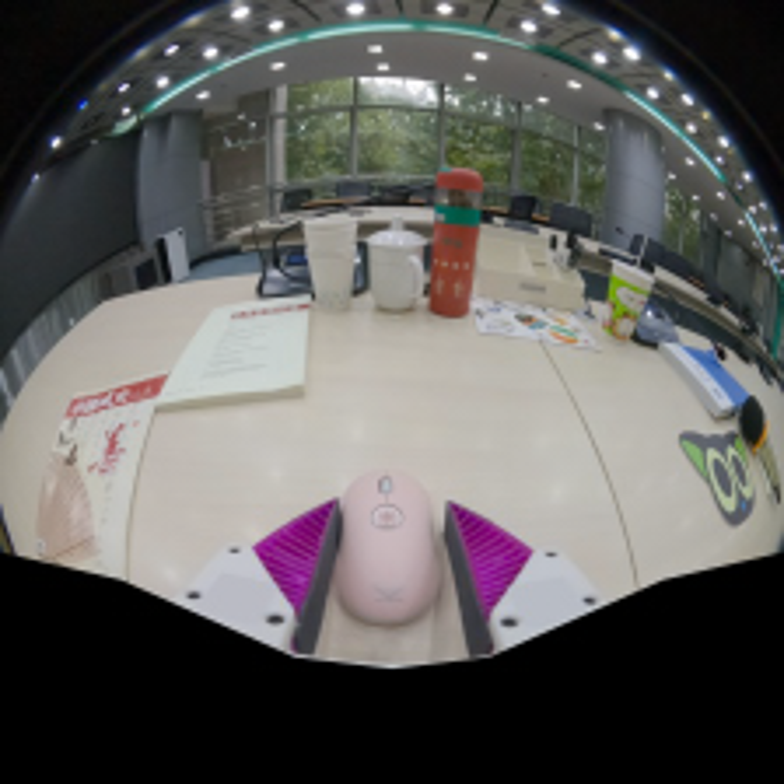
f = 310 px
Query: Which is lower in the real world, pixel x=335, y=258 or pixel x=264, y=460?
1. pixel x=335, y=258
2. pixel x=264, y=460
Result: 2
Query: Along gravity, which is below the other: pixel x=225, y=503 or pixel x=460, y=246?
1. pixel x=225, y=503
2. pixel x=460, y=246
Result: 1
